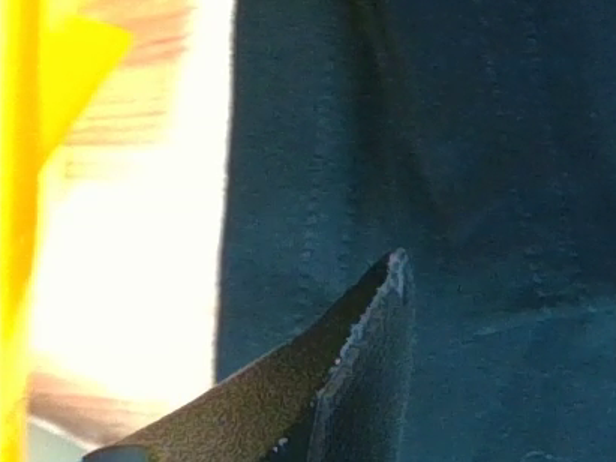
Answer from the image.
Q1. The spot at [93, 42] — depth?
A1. It's roughly 13.9 centimetres from the lens.

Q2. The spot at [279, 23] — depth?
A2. It's roughly 15.0 centimetres from the lens.

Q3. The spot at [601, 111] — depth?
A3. It's roughly 14.8 centimetres from the lens.

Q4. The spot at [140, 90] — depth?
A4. It's roughly 16.2 centimetres from the lens.

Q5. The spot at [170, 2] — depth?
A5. It's roughly 15.2 centimetres from the lens.

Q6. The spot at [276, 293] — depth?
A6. It's roughly 18.3 centimetres from the lens.

